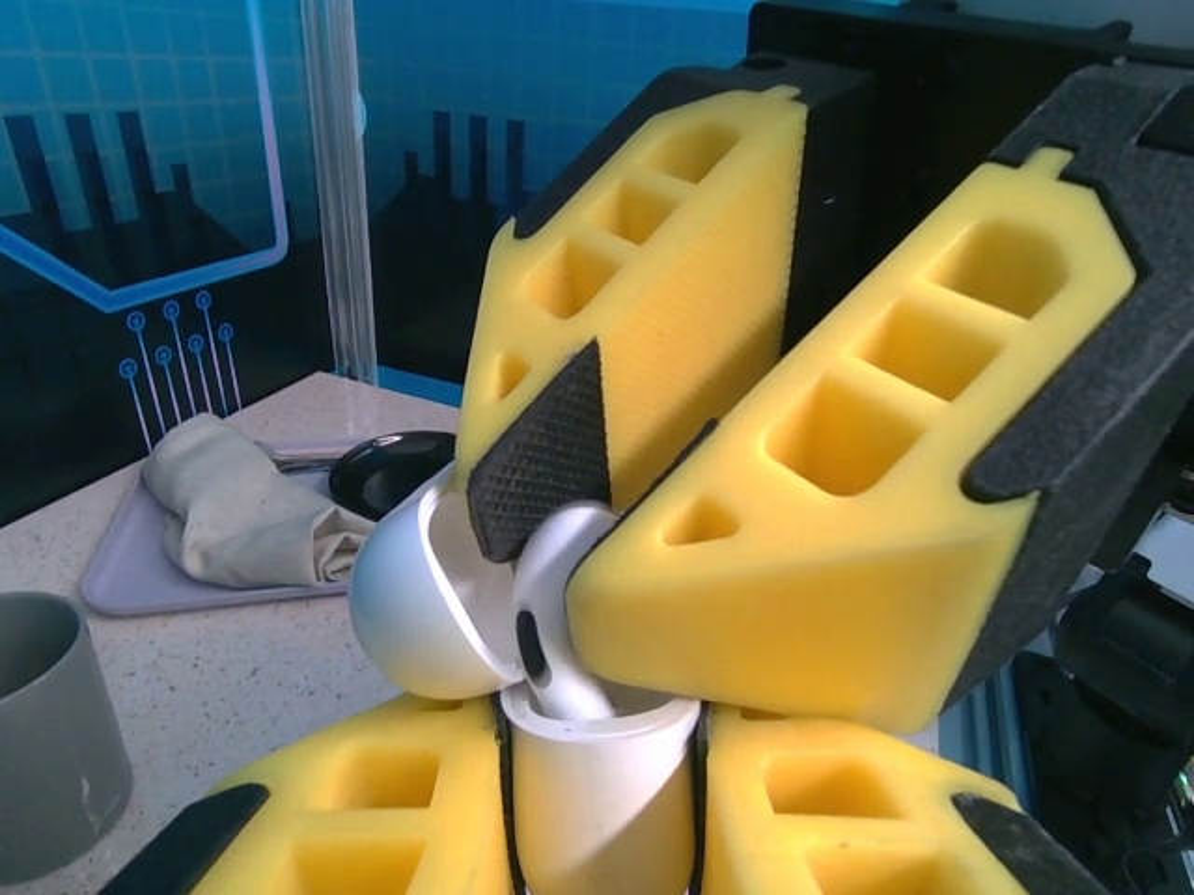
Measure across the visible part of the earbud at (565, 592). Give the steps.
True size: about 2.2 cm
Opposite edges: (565, 506), (565, 718)
Size in the image = 718 - 506 = 212 px
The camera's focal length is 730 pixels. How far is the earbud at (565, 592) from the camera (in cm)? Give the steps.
Distance = focal length * true size / size in the image = 730 * 2.2 / 212 = 7.6 cm
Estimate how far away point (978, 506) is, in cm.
5.5
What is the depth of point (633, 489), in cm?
9.3
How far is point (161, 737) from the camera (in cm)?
41.7
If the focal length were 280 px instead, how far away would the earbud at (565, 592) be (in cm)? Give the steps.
Distance = focal length * true size / size in the image = 280 * 2.2 / 212 = 2.9 cm
